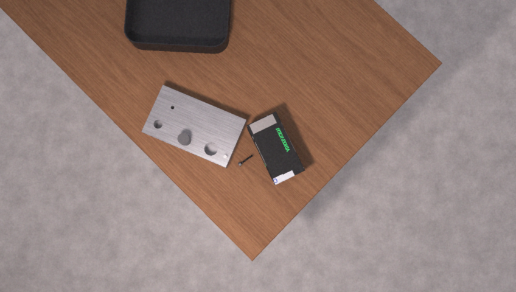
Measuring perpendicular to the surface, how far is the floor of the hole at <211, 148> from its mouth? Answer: 1.2in
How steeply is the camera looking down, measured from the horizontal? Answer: 84 degrees
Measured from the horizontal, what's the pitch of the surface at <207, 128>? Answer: 0 degrees
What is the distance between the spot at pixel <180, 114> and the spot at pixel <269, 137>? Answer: 7.6in
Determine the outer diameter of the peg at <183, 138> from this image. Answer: 0.9in
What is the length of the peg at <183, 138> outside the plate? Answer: 1.1in
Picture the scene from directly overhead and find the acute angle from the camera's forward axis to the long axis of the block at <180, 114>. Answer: 67 degrees
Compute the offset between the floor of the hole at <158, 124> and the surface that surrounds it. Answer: 1.1in
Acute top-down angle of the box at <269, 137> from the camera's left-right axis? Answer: 64 degrees
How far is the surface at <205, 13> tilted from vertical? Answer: 90 degrees
